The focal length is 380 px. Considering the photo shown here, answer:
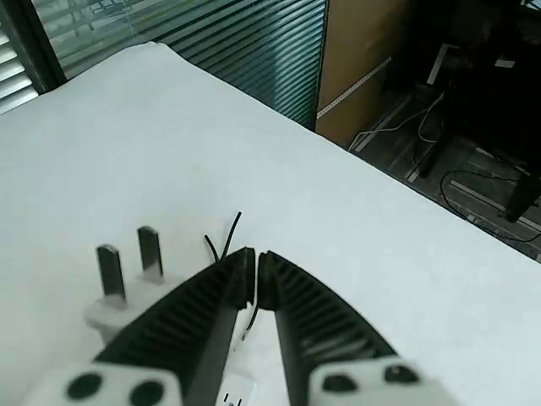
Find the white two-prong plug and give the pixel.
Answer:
(128, 288)

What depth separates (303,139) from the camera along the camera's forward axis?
0.521 m

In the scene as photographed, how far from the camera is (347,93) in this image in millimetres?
1324

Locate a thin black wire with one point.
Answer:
(229,238)

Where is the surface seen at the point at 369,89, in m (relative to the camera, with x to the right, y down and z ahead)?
(0.344, -0.430, 1.439)

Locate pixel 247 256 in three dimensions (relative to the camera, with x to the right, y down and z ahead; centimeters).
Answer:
(-1.1, 1.8, 13.0)

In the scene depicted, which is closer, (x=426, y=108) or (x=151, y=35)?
(x=151, y=35)

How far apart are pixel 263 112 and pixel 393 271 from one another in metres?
0.288

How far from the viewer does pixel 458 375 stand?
350 mm

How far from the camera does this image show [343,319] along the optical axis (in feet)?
0.321

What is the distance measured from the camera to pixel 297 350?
0.089m

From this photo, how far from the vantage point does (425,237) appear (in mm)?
434

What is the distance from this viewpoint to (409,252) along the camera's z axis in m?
0.422

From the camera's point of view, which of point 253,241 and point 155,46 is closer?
point 253,241

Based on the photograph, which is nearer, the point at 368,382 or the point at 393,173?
the point at 368,382

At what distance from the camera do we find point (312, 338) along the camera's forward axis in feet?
0.303

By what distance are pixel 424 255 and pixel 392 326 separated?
3.68 inches

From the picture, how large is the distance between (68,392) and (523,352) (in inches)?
16.19

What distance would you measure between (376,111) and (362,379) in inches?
63.66
